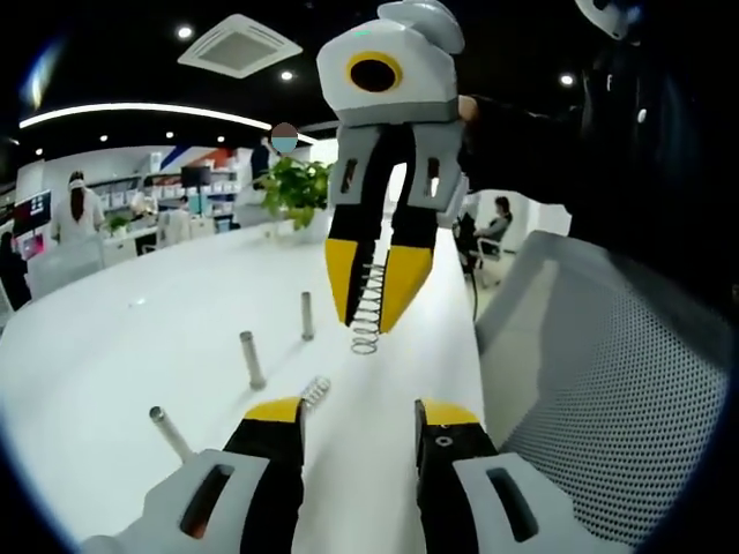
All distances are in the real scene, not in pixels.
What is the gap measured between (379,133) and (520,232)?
4.591 metres

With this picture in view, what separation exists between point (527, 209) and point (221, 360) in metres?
4.676

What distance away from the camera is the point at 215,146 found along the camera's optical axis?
3823 millimetres

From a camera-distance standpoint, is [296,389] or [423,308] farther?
[423,308]

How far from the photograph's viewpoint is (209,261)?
628mm

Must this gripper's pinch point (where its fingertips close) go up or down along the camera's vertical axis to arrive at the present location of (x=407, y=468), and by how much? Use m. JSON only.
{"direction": "down", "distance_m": 0.068}

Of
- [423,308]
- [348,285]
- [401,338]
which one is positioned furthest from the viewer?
[423,308]

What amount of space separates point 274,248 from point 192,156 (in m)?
4.834

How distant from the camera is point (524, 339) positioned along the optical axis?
23.1 cm

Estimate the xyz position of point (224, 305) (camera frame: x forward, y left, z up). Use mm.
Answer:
(359, 239, -34)

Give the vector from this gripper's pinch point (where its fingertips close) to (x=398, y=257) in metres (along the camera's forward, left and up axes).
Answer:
(0.008, -0.013, 0.072)

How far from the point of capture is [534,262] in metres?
0.260

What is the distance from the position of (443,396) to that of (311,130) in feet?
18.198

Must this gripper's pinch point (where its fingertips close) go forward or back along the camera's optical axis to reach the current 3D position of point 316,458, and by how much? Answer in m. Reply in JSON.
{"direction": "forward", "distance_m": 0.022}

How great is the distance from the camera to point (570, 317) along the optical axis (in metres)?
0.173

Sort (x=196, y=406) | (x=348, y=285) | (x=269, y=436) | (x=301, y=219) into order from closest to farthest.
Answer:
(x=269, y=436) → (x=348, y=285) → (x=196, y=406) → (x=301, y=219)

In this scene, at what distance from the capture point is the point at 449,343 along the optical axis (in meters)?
0.290

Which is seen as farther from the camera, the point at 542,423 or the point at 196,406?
the point at 196,406

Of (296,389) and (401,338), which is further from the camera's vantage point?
(401,338)

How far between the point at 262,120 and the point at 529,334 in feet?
17.072

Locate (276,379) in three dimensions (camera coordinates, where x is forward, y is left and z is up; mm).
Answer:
(215, 89, -92)

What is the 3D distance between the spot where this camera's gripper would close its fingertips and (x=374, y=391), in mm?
103

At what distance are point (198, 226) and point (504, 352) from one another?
3.195 meters

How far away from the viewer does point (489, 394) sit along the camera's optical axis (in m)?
0.238

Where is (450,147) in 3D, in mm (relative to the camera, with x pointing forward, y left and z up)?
(120, -48, 80)

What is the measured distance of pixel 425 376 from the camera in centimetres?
23.1

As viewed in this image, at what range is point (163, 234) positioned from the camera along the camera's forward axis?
1921 millimetres
